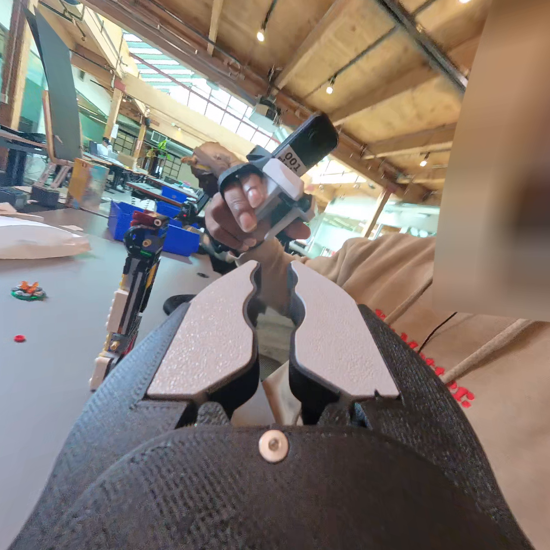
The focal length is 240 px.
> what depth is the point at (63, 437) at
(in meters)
0.189 meters
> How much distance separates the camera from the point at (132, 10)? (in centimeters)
378.0 centimeters
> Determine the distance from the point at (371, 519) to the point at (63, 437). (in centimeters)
25.3 centimeters
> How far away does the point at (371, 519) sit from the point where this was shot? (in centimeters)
4.0 centimeters
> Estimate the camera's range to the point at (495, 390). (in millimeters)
170 millimeters
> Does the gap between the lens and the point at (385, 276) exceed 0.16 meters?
Yes
